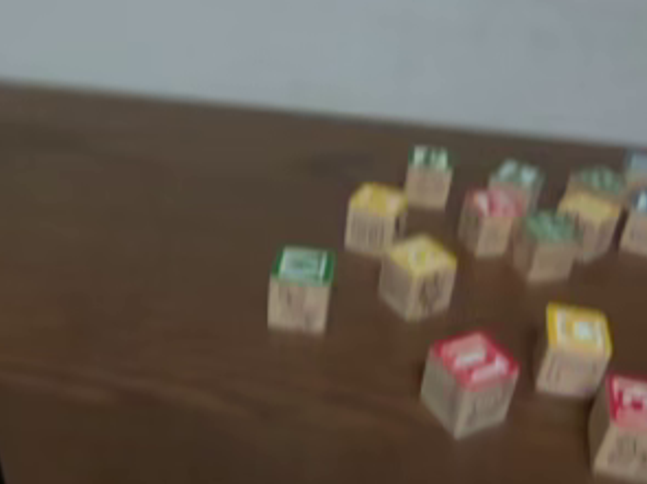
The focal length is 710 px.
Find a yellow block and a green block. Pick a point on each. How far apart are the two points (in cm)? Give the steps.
Yellow block: pixel (580, 327), depth ≈ 34.4 cm
Green block: pixel (301, 261), depth ≈ 37.1 cm
Gap across the image ≈ 14.0 cm
Depth gap = 37.1 - 34.4 = 2.7 cm
Distance = sqrt(gap across the image^2 + depth gap^2) = sqrt(14.0^2 + 2.7^2) = 14.3 cm
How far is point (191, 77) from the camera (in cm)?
61.2
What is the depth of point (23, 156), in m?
0.511
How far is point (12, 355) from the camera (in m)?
0.338
